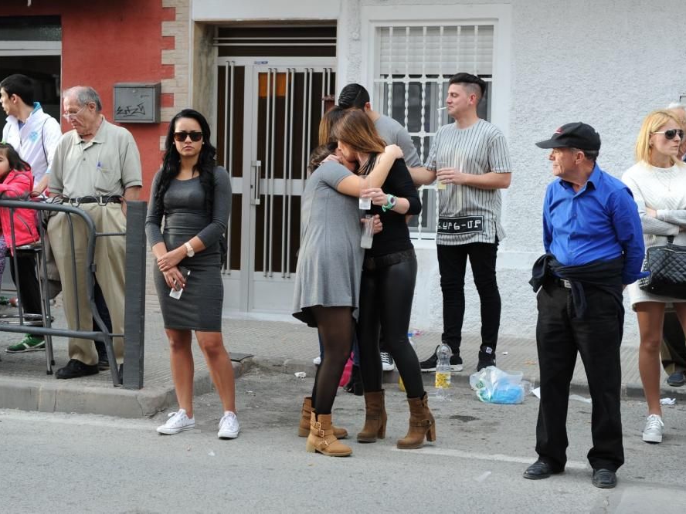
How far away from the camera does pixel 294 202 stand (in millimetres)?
10486

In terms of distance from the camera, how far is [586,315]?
5.35 m

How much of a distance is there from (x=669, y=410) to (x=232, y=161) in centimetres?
502

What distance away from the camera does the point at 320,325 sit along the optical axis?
589 centimetres

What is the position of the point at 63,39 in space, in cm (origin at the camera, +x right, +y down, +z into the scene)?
(-275, -214, 1070)

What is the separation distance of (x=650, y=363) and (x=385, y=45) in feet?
15.4

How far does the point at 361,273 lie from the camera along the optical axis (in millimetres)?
6004

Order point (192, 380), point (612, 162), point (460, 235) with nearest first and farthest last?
point (192, 380)
point (460, 235)
point (612, 162)

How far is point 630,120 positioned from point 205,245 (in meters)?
4.75

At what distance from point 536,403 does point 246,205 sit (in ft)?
13.5

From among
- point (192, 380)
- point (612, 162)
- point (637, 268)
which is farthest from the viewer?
point (612, 162)

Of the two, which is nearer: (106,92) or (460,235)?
(460,235)

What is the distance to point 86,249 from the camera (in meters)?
7.30

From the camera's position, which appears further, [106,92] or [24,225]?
[106,92]

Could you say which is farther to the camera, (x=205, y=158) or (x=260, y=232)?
(x=260, y=232)

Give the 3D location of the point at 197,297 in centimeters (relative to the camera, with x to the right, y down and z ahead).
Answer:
(-82, 23, 616)

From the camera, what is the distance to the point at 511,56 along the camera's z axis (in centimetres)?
959

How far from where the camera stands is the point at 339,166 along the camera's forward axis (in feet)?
19.2

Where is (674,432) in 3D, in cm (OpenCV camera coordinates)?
(202, 107, 662)

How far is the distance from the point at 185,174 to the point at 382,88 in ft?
13.5

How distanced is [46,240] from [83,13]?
12.9ft

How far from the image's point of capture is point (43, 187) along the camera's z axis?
7.92 m

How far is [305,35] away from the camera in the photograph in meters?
10.4
